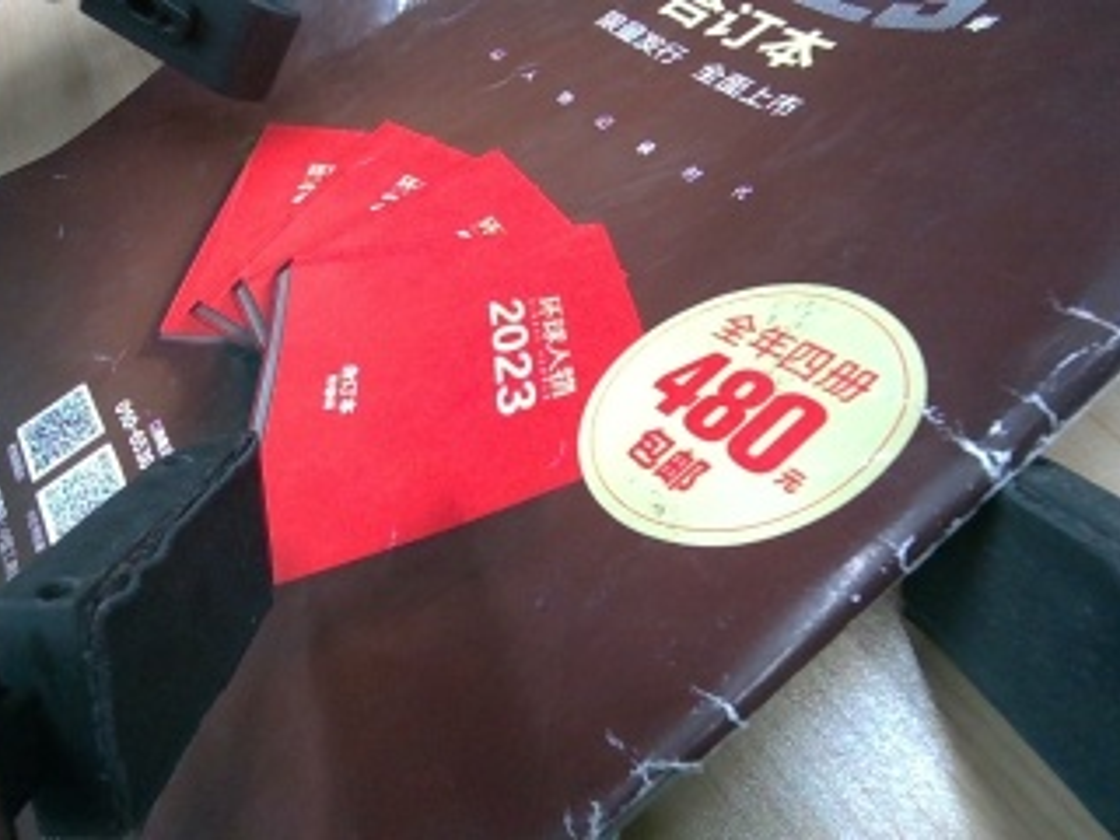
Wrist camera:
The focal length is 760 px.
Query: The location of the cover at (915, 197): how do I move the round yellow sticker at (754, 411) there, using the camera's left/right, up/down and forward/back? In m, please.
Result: 0.024 m right; 0.028 m up; 0.010 m forward
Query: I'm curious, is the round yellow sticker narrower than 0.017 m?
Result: No
